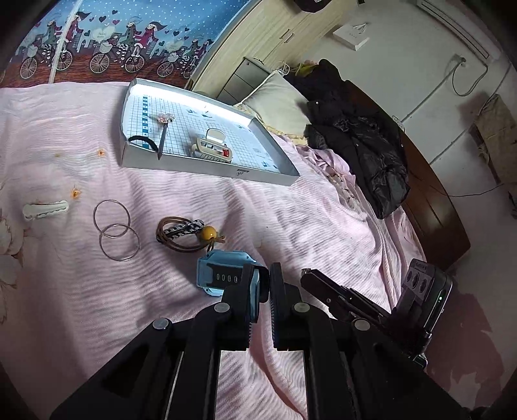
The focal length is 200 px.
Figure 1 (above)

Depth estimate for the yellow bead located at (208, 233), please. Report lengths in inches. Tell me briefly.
Roughly 8.6 inches from the viewpoint.
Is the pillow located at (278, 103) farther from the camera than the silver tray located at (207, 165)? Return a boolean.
true
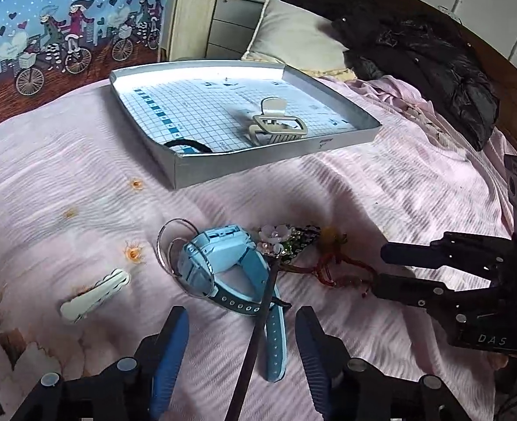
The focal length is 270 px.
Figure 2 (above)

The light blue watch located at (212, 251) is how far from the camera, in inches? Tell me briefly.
The depth is 6.7 inches.
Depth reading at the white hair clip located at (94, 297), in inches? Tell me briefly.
Roughly 5.5 inches from the viewpoint.
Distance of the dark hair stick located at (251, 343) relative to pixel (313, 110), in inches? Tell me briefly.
Roughly 15.2 inches in a straight line.
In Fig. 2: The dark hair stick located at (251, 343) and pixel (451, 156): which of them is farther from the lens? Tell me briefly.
Pixel (451, 156), by depth.
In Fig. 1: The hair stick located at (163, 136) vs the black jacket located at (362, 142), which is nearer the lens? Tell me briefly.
The hair stick is closer.
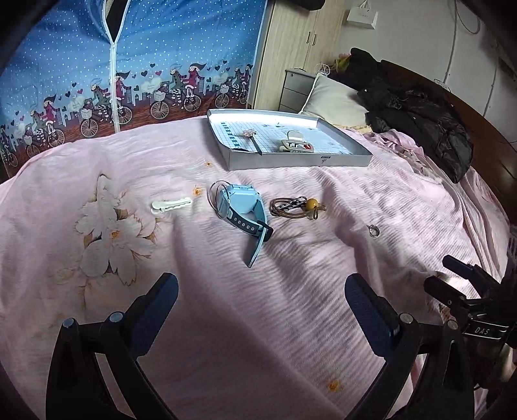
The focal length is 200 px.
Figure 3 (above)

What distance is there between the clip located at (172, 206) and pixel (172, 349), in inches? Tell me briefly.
About 6.6 inches.
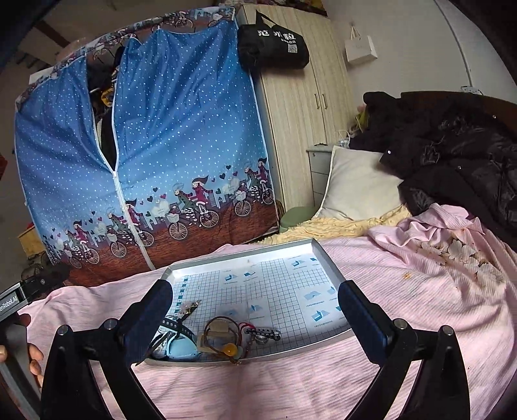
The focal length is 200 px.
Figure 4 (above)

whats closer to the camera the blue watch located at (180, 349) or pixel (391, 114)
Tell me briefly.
Going with the blue watch located at (180, 349).
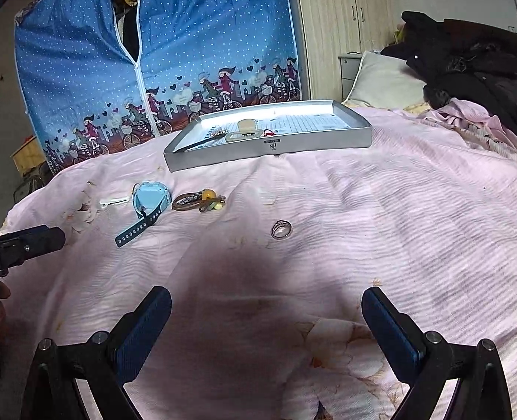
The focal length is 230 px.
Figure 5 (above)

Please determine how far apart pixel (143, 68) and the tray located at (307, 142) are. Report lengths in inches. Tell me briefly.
roughly 37.9 inches
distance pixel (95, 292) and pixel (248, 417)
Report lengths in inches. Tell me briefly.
Estimated: 6.7 inches.
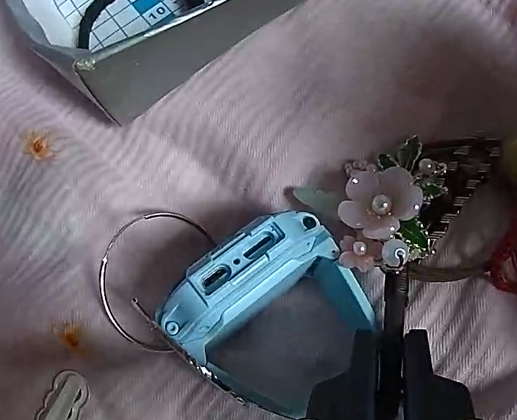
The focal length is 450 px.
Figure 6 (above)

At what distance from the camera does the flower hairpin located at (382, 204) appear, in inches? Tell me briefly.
Maybe 4.9 inches.
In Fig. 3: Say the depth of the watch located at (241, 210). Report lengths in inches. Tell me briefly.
10.0 inches, roughly.
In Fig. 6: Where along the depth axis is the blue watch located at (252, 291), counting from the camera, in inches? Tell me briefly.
I'd say 4.5 inches.
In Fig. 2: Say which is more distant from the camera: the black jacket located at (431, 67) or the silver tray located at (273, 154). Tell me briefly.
The more distant is the black jacket.
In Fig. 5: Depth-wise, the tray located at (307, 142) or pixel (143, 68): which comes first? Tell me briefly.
The tray located at (307, 142) is in front.
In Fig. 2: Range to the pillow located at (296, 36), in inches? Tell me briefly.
Its depth is about 28.7 inches.
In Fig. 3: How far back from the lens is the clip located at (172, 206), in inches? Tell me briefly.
9.1 inches or so.
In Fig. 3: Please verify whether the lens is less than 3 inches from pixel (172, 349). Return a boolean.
false
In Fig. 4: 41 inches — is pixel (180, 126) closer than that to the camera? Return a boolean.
true
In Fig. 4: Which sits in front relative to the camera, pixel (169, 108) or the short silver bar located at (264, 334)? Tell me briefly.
The short silver bar located at (264, 334) sits closer.
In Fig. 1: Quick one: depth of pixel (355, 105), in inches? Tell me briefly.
Estimated at 32.7 inches.
